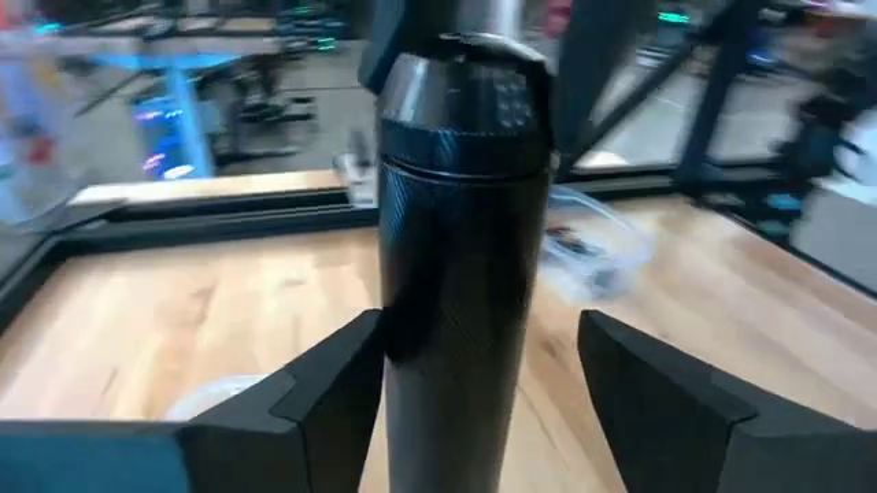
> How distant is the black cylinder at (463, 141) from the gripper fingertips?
I'd put it at 50 millimeters.
